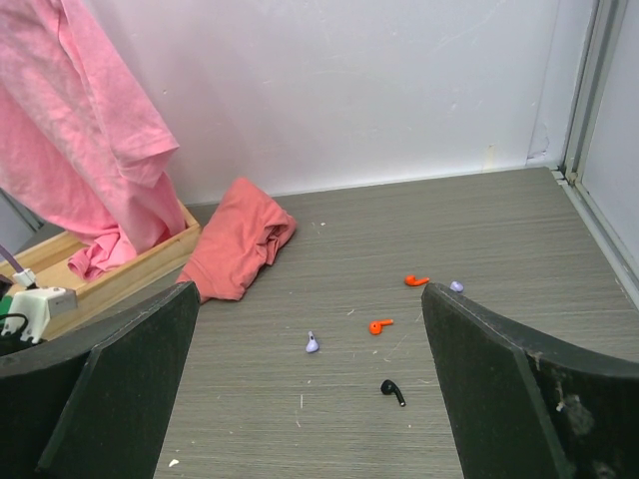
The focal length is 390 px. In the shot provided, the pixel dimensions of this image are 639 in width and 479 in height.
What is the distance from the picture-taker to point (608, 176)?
1.894 feet

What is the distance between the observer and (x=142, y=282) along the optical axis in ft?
2.168

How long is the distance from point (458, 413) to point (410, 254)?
1.592 ft

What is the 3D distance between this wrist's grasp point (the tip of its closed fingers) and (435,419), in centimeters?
32.4

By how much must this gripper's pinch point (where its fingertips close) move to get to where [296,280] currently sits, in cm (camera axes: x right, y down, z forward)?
(-2.5, 3.8, 44.9)

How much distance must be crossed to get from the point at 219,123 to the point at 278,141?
11.7cm

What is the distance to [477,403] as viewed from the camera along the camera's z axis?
0.329 ft

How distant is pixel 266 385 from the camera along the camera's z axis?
472 millimetres

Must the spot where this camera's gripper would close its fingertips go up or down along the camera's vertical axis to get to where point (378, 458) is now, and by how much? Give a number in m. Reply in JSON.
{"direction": "down", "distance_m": 0.193}

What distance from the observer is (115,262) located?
694 millimetres

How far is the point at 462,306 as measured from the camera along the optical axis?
0.372 ft

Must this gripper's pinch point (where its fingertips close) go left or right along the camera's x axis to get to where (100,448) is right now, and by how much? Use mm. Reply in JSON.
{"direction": "left", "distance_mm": 44}

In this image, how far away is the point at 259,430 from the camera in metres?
0.431

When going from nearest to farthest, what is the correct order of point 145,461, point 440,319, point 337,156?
point 145,461 < point 440,319 < point 337,156

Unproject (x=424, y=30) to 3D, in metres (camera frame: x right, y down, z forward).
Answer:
(0.170, -0.329, 0.598)

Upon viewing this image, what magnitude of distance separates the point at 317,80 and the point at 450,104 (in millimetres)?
232

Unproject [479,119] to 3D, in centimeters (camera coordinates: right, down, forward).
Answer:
(28.6, -21.6, 67.3)

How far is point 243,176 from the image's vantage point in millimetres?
817

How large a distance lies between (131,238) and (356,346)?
0.410 metres

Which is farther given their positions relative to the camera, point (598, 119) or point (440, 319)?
point (598, 119)

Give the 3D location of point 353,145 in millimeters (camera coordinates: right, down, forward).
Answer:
(75, -186, 738)

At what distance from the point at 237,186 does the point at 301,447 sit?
1.456ft

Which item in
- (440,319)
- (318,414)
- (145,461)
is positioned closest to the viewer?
(145,461)

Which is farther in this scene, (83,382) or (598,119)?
(598,119)

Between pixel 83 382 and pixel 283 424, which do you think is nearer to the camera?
pixel 83 382

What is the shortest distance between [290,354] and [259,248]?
192 millimetres

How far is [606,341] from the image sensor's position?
16.55 inches
